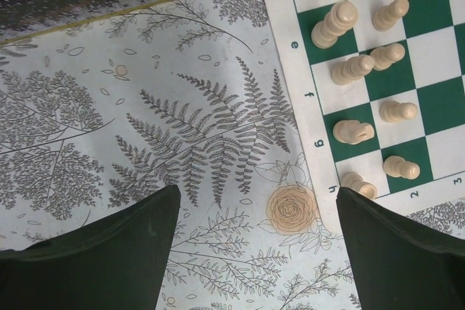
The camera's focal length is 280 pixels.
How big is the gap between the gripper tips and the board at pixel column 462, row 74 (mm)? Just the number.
183
